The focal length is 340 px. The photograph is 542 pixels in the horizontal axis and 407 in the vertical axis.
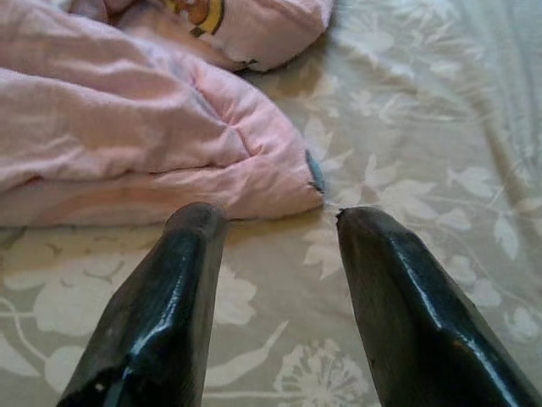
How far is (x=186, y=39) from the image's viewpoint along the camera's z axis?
0.307 metres

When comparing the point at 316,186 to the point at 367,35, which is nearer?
the point at 316,186

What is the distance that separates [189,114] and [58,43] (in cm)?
10.0

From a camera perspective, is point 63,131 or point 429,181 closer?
point 63,131

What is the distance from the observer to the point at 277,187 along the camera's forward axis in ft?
0.835

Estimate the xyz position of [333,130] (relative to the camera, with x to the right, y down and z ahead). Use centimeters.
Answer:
(6.1, -6.4, 31.4)

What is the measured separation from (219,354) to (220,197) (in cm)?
10.6

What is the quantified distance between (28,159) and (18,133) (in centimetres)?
1.8

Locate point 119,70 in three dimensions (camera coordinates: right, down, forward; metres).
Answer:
(-0.104, -0.091, 0.238)

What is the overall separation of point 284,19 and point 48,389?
329mm

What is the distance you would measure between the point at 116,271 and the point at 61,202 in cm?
6.1

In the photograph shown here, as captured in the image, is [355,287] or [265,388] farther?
[265,388]

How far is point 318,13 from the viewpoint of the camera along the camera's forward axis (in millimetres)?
314

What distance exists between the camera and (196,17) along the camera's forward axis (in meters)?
0.301

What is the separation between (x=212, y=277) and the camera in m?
0.077

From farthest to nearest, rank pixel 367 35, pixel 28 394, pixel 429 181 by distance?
pixel 367 35 → pixel 429 181 → pixel 28 394

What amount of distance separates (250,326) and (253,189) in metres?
0.096

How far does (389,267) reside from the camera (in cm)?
6.9

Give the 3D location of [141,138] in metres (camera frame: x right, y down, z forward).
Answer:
(-0.086, -0.042, 0.233)

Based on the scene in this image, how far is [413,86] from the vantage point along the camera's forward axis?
341mm

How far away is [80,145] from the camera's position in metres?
0.229

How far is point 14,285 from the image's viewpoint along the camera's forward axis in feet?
0.772

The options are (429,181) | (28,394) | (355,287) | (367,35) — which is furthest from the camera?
(367,35)
